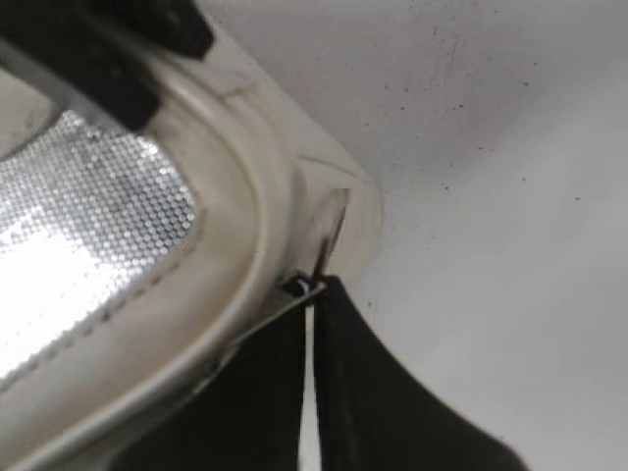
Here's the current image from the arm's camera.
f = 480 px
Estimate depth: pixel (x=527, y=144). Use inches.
6.8
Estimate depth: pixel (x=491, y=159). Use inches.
6.9
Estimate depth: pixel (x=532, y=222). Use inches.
6.8
